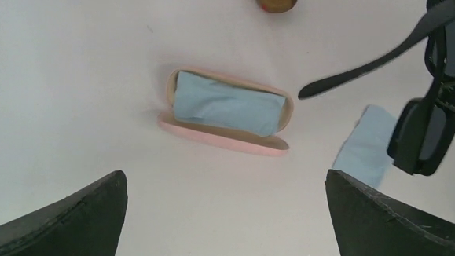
What forward advance puts the fingertips level with the light-blue cloth located at (x=210, y=103)?
A) 22.5 cm B) 15.2 cm
Answer: A
Say how far the tool tip is from the pink case located at (x=234, y=140).
A) 25.4 cm B) 73.5 cm C) 43.2 cm
Answer: A
Which direction, left or right, aligns the end effector with the light-blue cloth located at (x=210, y=103)?
A) left B) right
Answer: A
